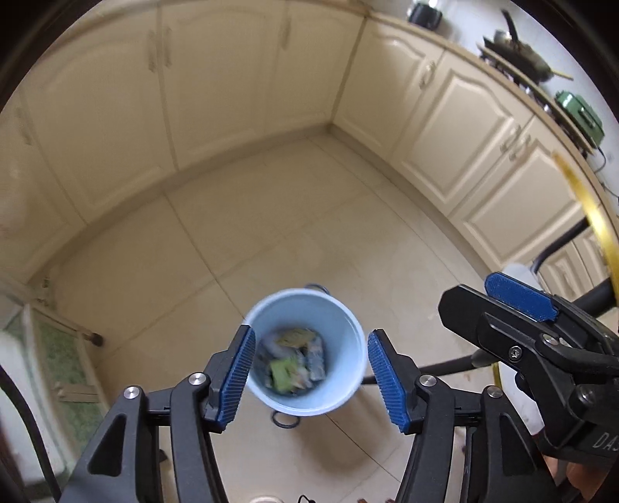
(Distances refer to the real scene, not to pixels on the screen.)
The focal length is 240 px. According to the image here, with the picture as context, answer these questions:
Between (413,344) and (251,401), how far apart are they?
0.558m

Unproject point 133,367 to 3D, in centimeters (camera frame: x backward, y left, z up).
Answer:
(-54.2, 53.4, -29.6)

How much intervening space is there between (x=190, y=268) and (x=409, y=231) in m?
0.885

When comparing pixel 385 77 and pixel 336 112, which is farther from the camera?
pixel 336 112

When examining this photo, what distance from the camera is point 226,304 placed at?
702 mm

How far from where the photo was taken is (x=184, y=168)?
31.17 inches

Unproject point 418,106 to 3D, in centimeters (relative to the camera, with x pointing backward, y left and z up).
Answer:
(-75.7, -45.6, 68.6)

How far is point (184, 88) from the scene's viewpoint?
50.7cm

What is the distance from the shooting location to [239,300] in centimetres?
71.8

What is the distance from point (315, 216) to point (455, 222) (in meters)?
0.666

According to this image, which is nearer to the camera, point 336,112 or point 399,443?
point 399,443

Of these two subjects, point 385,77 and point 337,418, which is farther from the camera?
point 385,77

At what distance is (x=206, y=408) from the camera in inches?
2.66

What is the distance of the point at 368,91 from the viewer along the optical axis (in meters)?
0.880

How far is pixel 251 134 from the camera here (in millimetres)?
892

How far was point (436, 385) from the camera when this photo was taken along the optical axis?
0.238 feet

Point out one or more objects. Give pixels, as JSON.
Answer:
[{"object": "light blue bin", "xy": [350, 341]}]

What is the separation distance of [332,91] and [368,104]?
190 millimetres
